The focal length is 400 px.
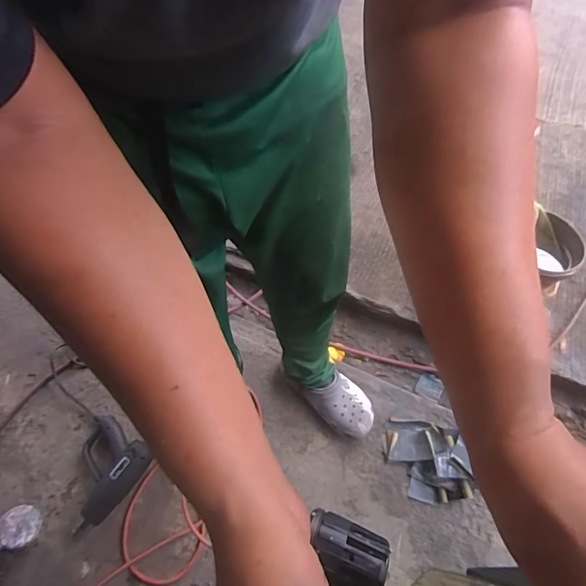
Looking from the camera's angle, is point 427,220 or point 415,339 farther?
point 415,339

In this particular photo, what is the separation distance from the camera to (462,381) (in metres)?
0.200

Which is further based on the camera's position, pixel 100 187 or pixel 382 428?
pixel 382 428

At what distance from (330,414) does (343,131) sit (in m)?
0.703

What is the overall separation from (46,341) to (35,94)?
115.3 centimetres

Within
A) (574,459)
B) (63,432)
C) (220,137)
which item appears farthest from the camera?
(63,432)

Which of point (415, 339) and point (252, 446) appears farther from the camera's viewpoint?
point (415, 339)

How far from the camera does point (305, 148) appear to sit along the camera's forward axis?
0.477m

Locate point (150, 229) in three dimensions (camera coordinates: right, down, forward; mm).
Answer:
(-84, -37, 233)

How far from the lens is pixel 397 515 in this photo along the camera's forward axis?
933mm

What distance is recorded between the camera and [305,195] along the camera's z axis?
20.84 inches

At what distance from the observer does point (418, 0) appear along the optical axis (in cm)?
22.6

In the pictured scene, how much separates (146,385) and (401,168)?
19.1 centimetres

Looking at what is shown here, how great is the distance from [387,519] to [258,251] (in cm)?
72.7

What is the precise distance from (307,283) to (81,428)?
2.554 ft

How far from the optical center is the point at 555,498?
169 millimetres

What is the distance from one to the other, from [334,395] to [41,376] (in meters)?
0.819

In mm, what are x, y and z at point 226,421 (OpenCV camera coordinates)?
(-35, 68, 211)

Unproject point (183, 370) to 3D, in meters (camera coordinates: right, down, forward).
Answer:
(-0.059, 0.041, 0.212)

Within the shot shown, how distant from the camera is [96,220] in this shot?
0.211 meters

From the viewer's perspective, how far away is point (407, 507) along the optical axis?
0.944 meters

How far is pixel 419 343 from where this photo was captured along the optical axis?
1.202 m

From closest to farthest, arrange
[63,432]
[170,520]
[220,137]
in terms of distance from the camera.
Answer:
[220,137] < [170,520] < [63,432]
